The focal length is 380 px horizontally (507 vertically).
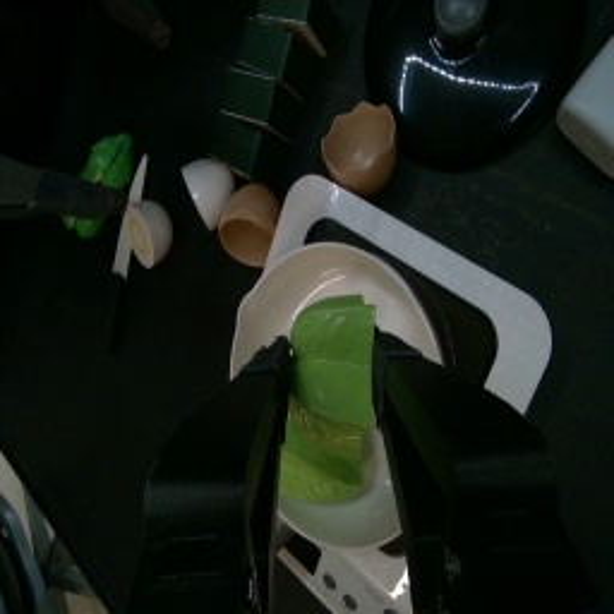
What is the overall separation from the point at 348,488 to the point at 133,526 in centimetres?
25.5

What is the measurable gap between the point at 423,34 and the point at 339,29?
0.193 feet

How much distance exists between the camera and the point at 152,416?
1.094 feet

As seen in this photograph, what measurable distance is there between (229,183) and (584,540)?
10.20 inches

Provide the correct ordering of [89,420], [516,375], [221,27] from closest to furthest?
1. [516,375]
2. [221,27]
3. [89,420]

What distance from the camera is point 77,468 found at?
387mm

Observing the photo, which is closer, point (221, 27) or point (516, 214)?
point (516, 214)

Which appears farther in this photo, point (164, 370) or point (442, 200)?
point (164, 370)

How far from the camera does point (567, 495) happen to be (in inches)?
7.53

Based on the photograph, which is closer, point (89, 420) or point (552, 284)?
point (552, 284)

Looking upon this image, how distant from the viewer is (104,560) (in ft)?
1.210

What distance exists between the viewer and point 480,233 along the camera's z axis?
210 mm

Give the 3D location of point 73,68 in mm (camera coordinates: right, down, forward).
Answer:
(-238, -183, 379)

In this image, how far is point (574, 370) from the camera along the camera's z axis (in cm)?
19.0

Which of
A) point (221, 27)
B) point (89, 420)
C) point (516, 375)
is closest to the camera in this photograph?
point (516, 375)

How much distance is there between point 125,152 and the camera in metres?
0.322

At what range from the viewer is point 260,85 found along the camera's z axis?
0.754 ft

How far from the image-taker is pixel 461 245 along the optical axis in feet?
0.704

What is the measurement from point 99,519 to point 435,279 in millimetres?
368

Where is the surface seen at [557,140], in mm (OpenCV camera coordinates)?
(130, -65, 193)

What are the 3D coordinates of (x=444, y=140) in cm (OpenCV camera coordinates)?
(7.9, -7.2, 21.4)

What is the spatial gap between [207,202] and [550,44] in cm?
20.8

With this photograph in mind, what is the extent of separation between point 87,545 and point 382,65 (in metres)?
0.427
